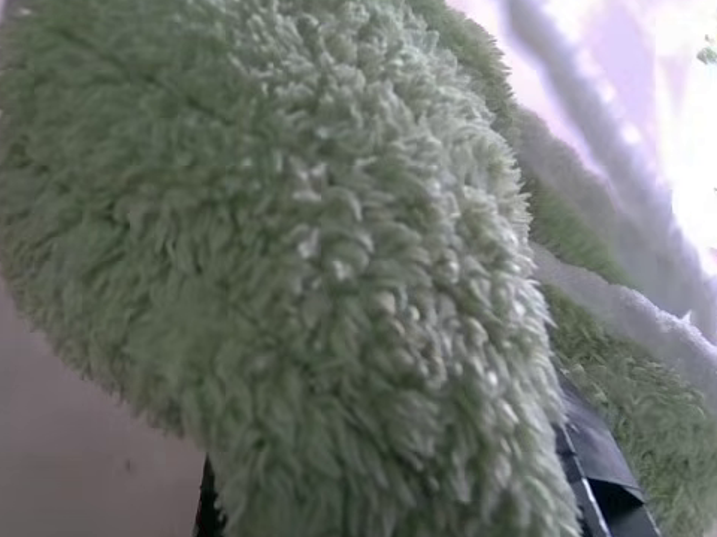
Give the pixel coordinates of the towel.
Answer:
(293, 266)

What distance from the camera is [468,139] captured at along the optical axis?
0.202ft

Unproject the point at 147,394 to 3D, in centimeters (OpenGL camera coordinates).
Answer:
(-2.0, -1.2, -5.6)

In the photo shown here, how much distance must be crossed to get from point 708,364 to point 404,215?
0.076 metres

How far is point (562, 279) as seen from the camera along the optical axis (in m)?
0.102

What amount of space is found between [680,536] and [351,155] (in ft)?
0.290

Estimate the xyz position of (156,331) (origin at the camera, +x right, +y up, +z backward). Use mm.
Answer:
(-19, -6, -54)

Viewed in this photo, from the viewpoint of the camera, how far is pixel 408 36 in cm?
6.4

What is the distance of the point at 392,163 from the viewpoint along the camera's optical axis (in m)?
0.055

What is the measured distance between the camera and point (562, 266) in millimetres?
103

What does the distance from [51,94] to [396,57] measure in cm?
3.5

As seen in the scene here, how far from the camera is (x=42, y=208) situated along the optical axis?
5.5 centimetres

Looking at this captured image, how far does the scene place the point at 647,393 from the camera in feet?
0.333

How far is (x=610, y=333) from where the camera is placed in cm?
10.1

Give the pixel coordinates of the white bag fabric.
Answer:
[589,103]
